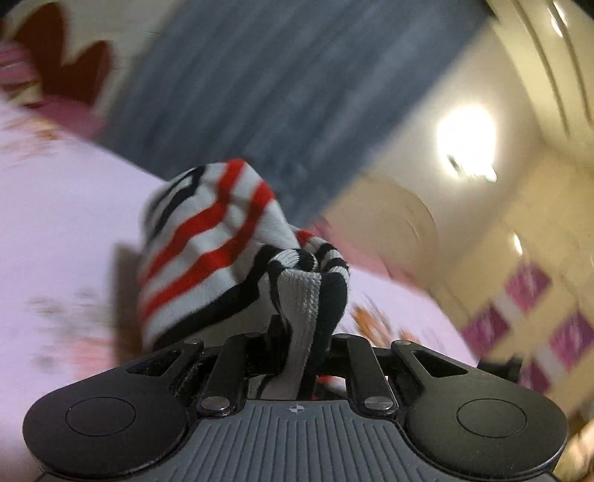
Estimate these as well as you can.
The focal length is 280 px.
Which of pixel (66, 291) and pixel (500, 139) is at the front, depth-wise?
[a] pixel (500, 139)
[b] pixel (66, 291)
[b] pixel (66, 291)
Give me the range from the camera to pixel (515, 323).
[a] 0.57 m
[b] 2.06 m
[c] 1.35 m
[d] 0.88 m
[b] 2.06 m
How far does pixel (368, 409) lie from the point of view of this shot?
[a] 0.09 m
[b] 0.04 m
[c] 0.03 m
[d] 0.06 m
[d] 0.06 m
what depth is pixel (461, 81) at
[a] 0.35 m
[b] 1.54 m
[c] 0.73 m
[b] 1.54 m
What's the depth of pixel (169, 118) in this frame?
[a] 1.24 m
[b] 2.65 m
[a] 1.24 m
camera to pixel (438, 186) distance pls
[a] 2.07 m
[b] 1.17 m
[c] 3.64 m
[a] 2.07 m
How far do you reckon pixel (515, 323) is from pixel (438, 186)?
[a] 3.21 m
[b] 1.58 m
[b] 1.58 m
